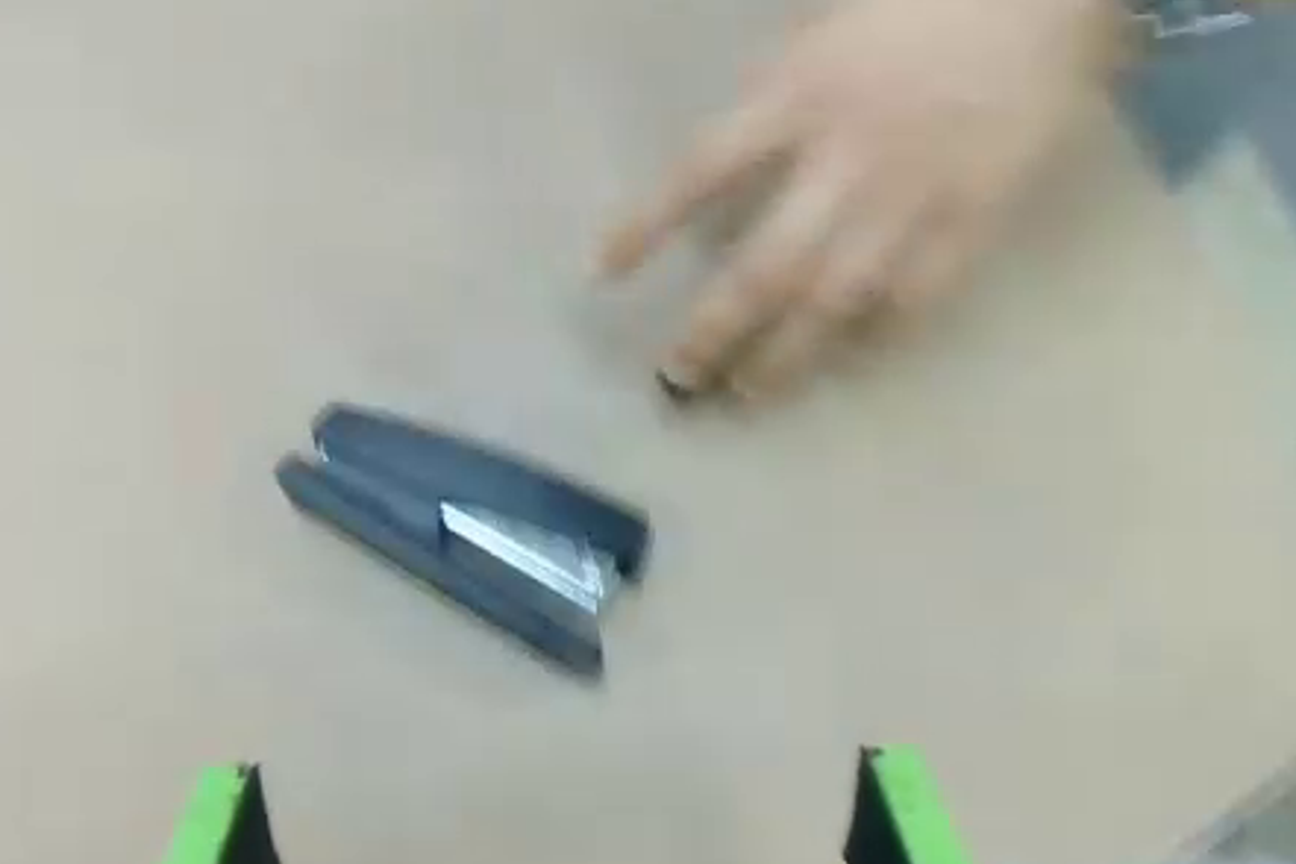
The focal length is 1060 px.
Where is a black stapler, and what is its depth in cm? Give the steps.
Position in the image: (506, 536)
Endpoints: (315, 457), (613, 595)
Size in pixels = sqrt((613 - 315)^2 + (595 - 457)^2) = 328 px
Real size ≈ 10.6 cm
Distance from the camera = focal length * real size / size in pixels = 1060 * 10.6 / 328 = 34.3 cm
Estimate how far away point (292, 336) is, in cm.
37.4
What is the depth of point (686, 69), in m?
0.397
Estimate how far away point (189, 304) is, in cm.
37.8
